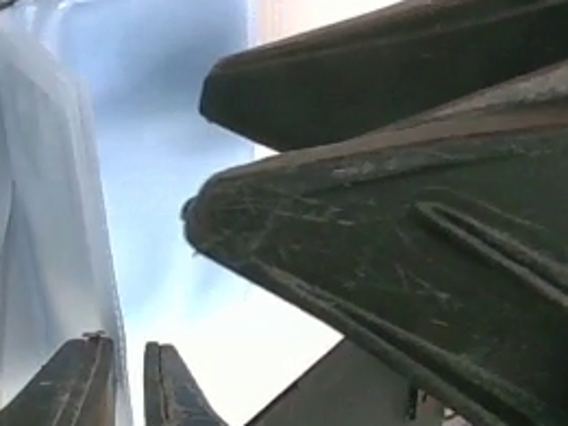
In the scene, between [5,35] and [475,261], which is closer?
[475,261]

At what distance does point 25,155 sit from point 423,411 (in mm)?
330

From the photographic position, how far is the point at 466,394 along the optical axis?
144 millimetres

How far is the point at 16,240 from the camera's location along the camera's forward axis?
0.614ft

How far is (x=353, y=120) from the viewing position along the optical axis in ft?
0.65

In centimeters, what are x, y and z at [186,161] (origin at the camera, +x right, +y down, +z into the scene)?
(-2.8, -1.4, 23.2)

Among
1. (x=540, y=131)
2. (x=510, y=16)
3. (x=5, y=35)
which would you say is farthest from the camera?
(x=510, y=16)

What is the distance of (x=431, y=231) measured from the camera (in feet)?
0.46

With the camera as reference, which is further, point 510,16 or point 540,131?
point 510,16

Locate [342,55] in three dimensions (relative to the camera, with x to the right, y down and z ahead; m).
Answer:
(0.012, -0.034, 0.192)

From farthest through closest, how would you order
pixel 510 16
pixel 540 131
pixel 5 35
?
pixel 510 16
pixel 5 35
pixel 540 131

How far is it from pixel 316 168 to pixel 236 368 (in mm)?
172

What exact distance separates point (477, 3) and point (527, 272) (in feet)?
0.23

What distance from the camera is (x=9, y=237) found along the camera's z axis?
187 millimetres

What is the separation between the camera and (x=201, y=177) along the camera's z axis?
9.42 inches

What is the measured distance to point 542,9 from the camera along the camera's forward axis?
7.44 inches

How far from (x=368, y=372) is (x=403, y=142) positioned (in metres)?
0.27

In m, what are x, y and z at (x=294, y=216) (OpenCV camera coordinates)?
(0.001, 0.001, 0.139)

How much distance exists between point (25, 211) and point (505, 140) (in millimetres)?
101

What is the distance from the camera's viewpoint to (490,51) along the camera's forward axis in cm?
19.2

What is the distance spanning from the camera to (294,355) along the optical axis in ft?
1.08
